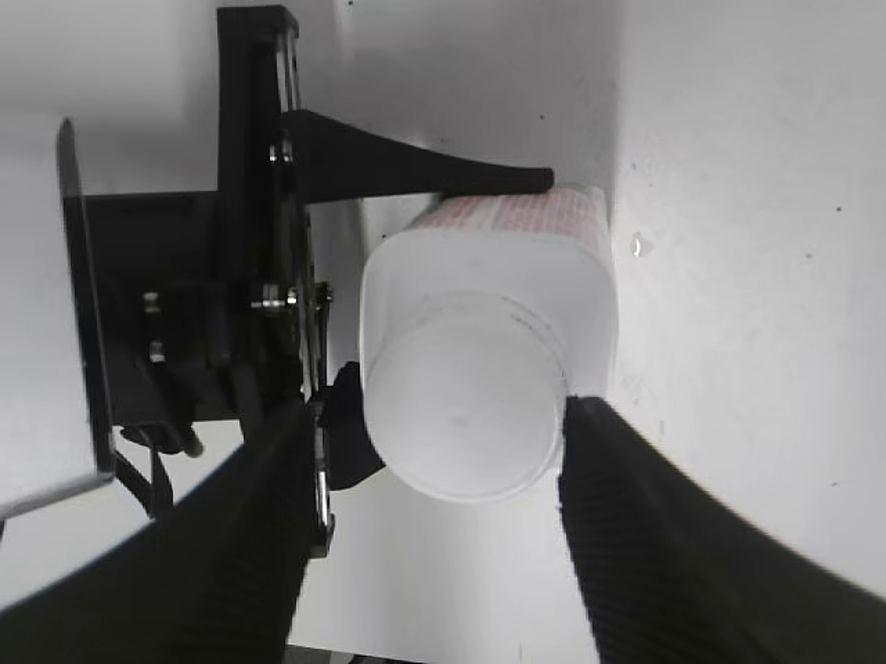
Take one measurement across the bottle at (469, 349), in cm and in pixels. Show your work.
Actual span ≈ 5.6 cm
Edges: (362, 360), (614, 336)
Span in the image = sqrt((614 - 362)^2 + (360 - 336)^2) = 253 px
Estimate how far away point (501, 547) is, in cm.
29.3
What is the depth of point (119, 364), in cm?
16.8
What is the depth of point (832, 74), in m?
0.198
